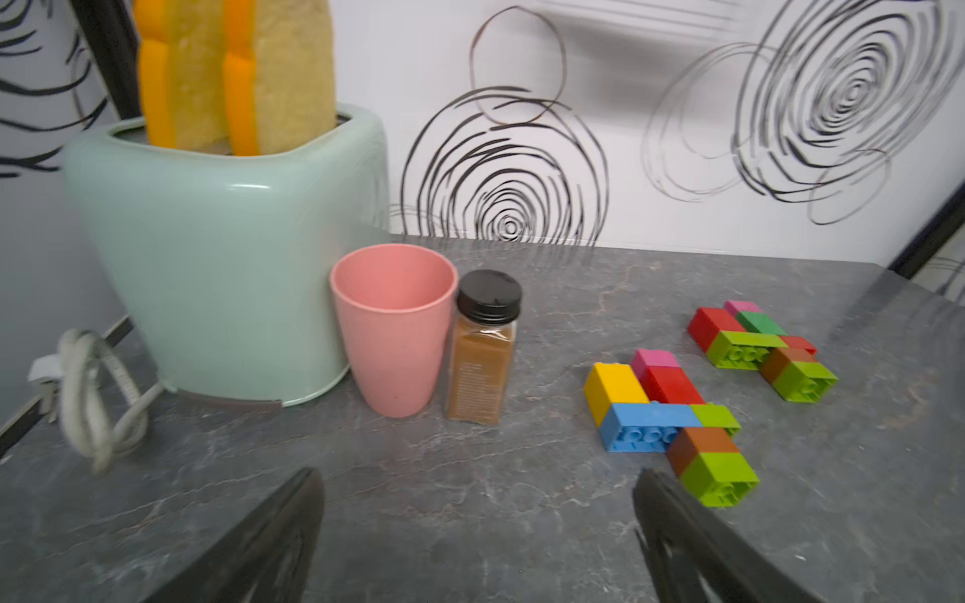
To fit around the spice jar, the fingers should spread 4.1 centimeters.
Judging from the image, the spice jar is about 10.9 centimeters long.
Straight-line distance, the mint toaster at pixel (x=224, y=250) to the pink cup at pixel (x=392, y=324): 9.1 centimeters.
